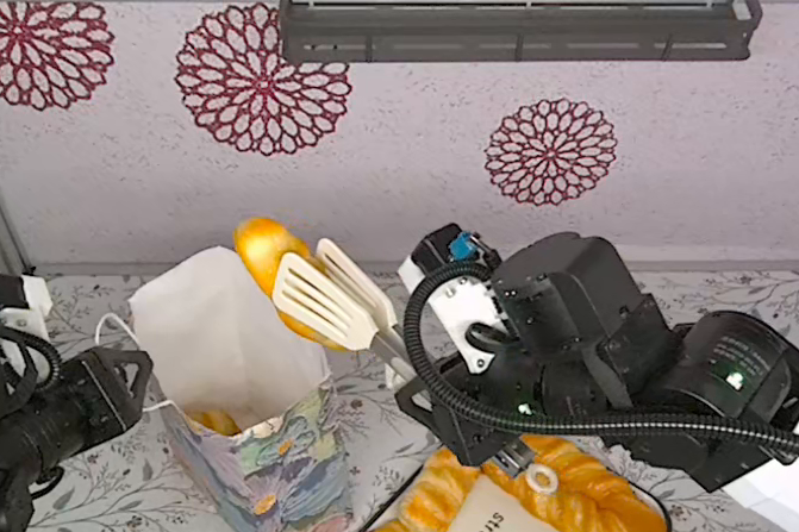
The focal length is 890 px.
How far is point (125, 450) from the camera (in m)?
1.06
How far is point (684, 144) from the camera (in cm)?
114.3
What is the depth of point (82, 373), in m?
0.65
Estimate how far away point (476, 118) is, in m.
1.11
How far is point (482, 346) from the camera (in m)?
0.54
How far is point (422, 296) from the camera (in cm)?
52.1
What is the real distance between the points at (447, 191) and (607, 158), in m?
0.21
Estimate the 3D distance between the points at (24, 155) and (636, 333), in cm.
92.8
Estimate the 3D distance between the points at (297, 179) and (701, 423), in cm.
83.6
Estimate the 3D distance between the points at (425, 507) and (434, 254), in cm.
45.3
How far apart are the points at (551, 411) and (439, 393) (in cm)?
8.4
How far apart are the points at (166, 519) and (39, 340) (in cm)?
40.7
